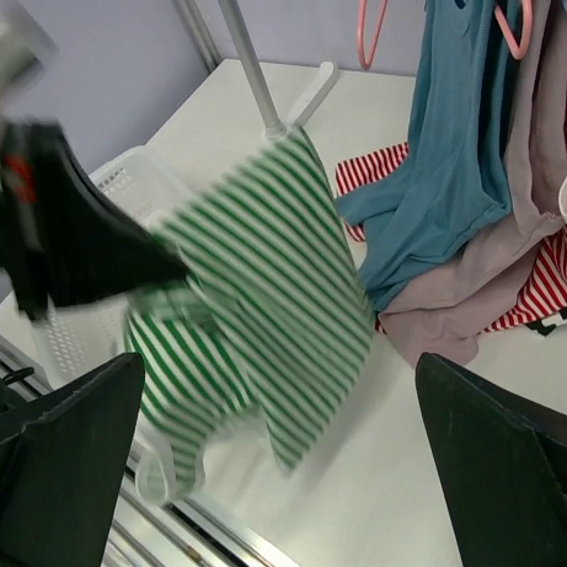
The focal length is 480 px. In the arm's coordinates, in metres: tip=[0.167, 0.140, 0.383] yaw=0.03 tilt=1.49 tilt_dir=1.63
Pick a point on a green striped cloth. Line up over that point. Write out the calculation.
Green striped cloth: pixel (263, 335)
Spot straight below the gripper: (411, 543)
Gap right in the image ≈ -0.060 m
Gap up in the image ≈ 0.103 m
Image right, in the arm's axes = (cos(yaw), sin(yaw)) = (cos(0.03), sin(0.03)) = (1.000, 0.030)
Image up, in the arm's axes = (-sin(yaw), cos(yaw)) = (-0.030, 1.000)
Move = gap right × image right + gap up × image up = -0.060 × (1.000, 0.030) + 0.103 × (-0.030, 1.000) = (-0.063, 0.101) m
Goal = tip + move = (0.167, 0.140) + (-0.063, 0.101) = (0.104, 0.241) m
Distance to move = √((-0.063)² + 0.101²) = 0.119 m
Lined up to begin with (within 0.02 m)? 0.119 ≥ 0.02, so no
